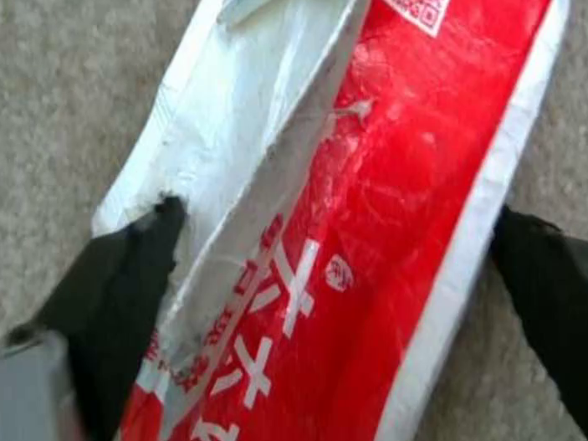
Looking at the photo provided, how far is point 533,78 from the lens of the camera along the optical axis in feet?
0.33

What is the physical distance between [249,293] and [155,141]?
43 millimetres

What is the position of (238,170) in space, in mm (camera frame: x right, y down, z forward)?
(-14, -10, 107)

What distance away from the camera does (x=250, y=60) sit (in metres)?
0.11

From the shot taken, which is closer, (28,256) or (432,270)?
(432,270)

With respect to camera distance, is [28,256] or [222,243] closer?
[222,243]

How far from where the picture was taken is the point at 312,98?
9.3 cm

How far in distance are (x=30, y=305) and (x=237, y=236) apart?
0.07 metres

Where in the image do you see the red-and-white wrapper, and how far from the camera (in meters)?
(365, 220), 0.100 meters

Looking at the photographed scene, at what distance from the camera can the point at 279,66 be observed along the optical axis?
104mm

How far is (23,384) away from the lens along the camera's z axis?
64 mm

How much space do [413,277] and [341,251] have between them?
1.8 centimetres

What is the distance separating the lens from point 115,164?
0.398 ft

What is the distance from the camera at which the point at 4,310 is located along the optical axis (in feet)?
0.39

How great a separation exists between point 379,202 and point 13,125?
110 millimetres

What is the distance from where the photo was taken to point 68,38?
0.13 meters

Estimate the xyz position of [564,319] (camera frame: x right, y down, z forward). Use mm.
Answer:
(60, 16, 90)
